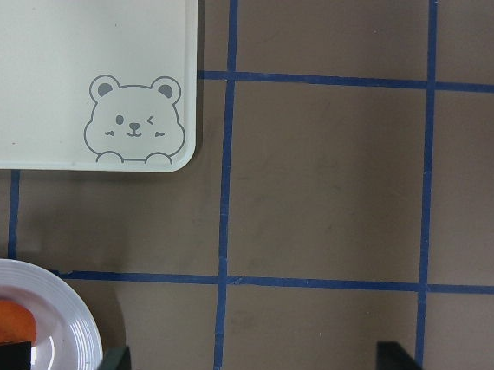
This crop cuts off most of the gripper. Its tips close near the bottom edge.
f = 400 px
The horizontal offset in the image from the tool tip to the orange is 23.7 centimeters left.
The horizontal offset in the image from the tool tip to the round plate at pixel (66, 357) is 19.0 centimeters left.
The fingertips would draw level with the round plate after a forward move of 28.6 centimeters.
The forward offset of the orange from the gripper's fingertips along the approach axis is 24.0 centimeters.
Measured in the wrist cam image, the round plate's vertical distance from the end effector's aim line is 14.6 centimeters down.
